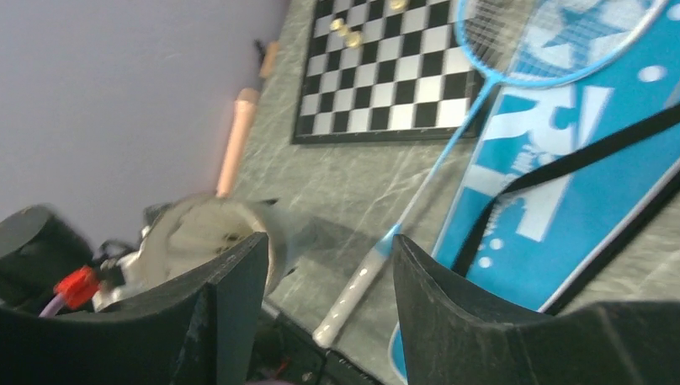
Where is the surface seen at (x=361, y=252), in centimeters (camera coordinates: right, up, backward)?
(3.1, -8.6, -52.6)

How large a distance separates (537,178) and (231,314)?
380mm

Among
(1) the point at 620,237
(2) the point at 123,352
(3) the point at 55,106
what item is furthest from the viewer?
(3) the point at 55,106

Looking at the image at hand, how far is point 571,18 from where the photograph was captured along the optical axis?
395 millimetres

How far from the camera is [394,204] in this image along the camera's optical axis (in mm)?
507

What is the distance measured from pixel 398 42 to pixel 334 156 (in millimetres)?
194

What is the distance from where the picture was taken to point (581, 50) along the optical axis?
1.265ft

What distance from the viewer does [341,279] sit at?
0.54 meters

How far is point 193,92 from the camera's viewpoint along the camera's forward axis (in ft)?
2.26

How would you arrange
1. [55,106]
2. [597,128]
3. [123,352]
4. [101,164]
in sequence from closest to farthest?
[123,352] < [597,128] < [55,106] < [101,164]

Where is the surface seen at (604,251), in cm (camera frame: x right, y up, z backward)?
(25.3, -5.6, -34.5)

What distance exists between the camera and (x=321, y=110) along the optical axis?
1.956 ft

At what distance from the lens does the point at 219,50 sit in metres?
0.70

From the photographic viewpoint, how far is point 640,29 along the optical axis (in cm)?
35.6

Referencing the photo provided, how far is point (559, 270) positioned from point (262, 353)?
0.41m

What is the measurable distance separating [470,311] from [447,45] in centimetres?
47.2

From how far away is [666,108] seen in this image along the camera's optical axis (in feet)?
1.10

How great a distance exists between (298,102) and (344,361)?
16.54 inches

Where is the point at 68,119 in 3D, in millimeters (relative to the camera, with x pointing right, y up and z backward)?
(-414, 112, -554)

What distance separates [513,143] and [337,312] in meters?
0.31

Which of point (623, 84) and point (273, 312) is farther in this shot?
point (273, 312)

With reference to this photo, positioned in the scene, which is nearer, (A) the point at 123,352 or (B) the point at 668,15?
(A) the point at 123,352

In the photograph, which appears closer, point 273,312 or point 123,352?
point 123,352
